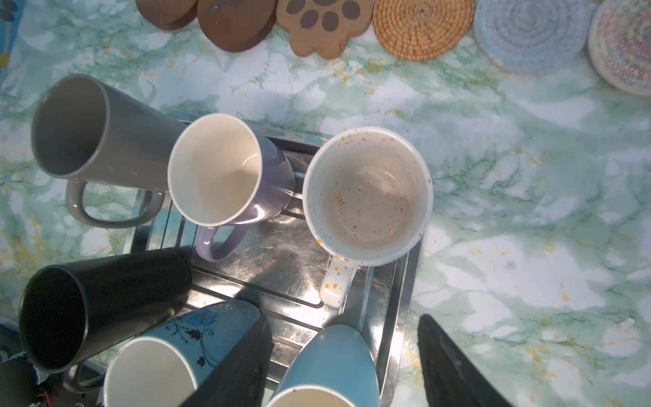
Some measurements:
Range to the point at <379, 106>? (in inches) 10.1 in
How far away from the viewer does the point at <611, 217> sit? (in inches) 8.3 in
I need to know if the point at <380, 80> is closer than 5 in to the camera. no
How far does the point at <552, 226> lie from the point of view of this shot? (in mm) 218 mm
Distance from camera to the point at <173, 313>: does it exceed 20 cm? yes
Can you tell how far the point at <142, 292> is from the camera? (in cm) 22.3 cm
